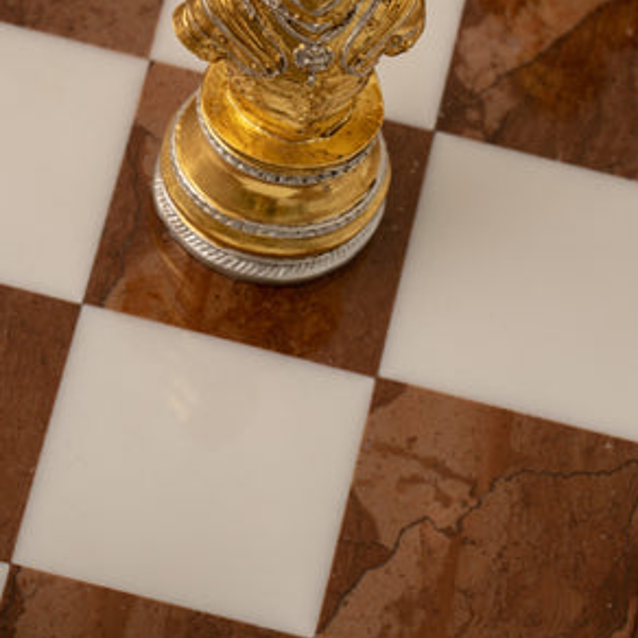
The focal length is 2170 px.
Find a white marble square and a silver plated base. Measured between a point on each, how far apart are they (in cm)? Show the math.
White marble square: at (193, 470), depth ~ 34.5 cm
Silver plated base: at (250, 261), depth ~ 34.6 cm
Offset in the image plane ~ 3.4 cm
Depth offset = 34.6 - 34.5 = 0.1 cm
Distance = sqrt(offset in the image plane**2 + depth offset**2) = sqrt(3.4**2 + 0.1**2) = 3.4 cm
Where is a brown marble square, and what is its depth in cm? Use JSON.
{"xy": [243, 304], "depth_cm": 35.3}
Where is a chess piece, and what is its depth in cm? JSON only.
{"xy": [289, 90], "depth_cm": 31.4}
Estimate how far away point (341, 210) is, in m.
0.339
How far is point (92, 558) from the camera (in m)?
0.339
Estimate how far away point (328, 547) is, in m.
0.345
